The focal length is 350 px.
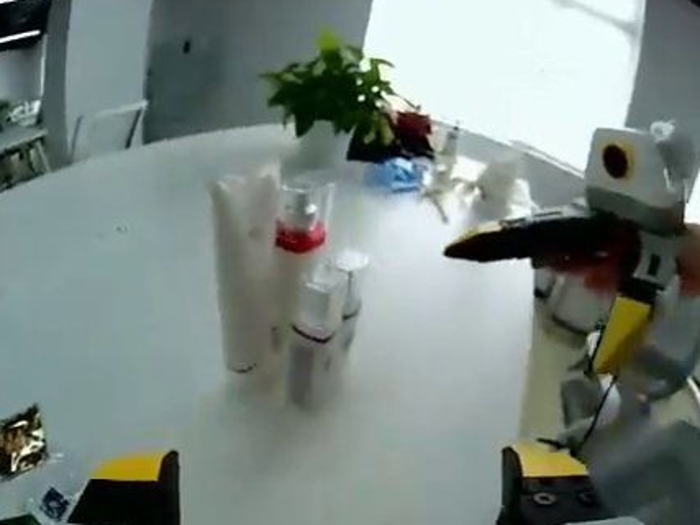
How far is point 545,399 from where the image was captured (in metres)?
1.190

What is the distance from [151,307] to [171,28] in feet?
10.743

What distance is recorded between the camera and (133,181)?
0.657 meters

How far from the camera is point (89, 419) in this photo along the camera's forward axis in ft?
0.653

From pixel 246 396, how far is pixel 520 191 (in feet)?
4.258

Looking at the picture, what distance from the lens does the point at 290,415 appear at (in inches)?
10.09

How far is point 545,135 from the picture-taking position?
1810 mm

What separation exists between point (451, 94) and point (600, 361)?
2254 millimetres

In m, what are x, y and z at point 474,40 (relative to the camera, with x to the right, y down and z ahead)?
(0.794, -1.422, 1.763)

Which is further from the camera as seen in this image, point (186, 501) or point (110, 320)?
point (110, 320)

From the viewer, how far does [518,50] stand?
1663mm

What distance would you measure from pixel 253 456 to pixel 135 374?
0.133m

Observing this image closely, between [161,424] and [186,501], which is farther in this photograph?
[161,424]

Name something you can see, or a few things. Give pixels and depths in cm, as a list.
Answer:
- potted plant [333, 99]: 82.5 cm

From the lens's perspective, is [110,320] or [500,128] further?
[500,128]

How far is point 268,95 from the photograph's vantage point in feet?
7.884

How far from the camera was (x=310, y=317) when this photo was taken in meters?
0.220

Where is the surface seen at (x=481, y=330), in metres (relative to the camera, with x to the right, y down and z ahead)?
(0.164, 0.081, 0.405)
